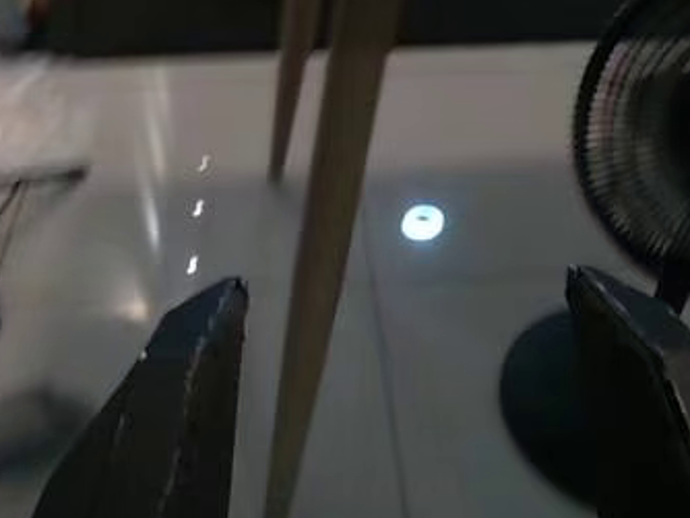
Measured from the camera, the spot at (203, 438) is 89 millimetres away.
Measured point to point, the spot at (676, 397) and the spot at (354, 166) are 548 millimetres apart.
Seen from the camera, the spot at (354, 166) lies at a depth of 619 millimetres.
As the crow flies, the spot at (203, 438) to the spot at (213, 322) is 15 millimetres.
